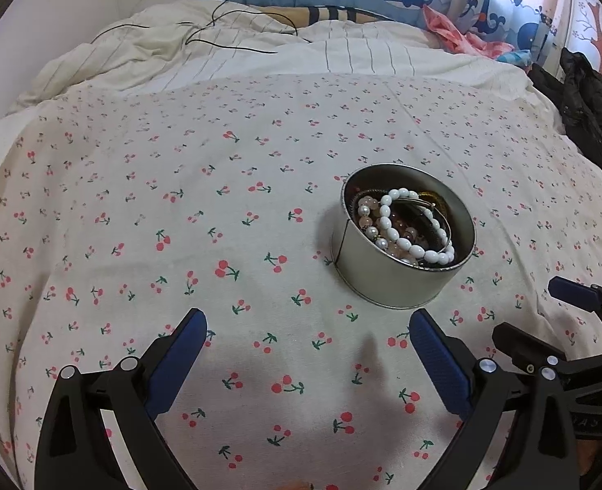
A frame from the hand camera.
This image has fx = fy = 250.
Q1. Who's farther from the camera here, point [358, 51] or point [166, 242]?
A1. point [358, 51]

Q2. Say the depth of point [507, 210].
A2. 20.1 cm

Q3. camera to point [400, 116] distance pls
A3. 30.9 cm

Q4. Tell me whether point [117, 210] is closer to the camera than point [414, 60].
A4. yes

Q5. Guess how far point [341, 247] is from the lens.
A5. 16.2 cm

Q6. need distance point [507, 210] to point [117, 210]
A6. 39.3 cm

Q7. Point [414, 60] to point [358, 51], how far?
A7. 15.3 cm

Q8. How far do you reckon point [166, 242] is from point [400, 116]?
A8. 33.4 cm

